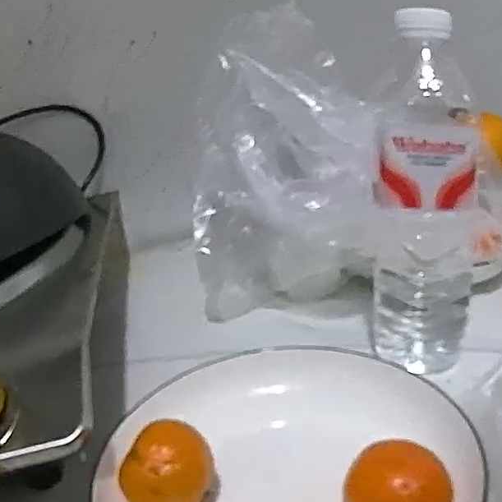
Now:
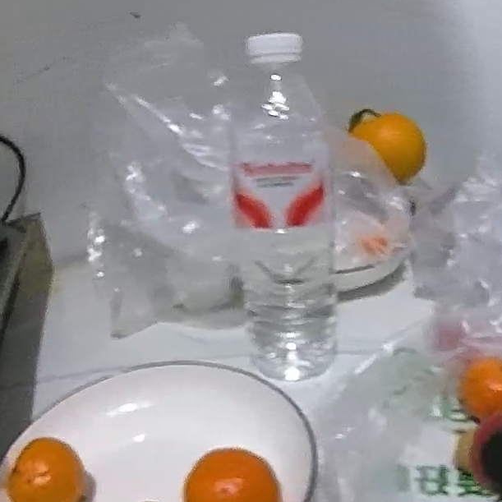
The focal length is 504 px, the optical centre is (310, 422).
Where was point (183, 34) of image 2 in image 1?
[293, 12]
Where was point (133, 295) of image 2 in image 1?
[233, 278]
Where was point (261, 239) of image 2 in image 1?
[408, 220]
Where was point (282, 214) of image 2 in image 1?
[431, 195]
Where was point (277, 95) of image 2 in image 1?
[428, 71]
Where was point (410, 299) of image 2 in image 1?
out of view
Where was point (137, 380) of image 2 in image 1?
[260, 364]
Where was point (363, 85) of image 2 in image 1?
hidden
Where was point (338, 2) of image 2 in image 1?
out of view
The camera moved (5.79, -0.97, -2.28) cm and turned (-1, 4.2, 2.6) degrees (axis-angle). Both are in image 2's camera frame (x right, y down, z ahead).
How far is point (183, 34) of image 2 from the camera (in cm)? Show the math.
Match in image 1: (293, 12)
Lens distortion: too large to triangulate
Estimated depth ≈ 33.5 cm
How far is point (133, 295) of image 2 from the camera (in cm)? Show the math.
Match in image 1: (233, 278)
Lens distortion: too large to triangulate
Estimated depth ≈ 39.3 cm
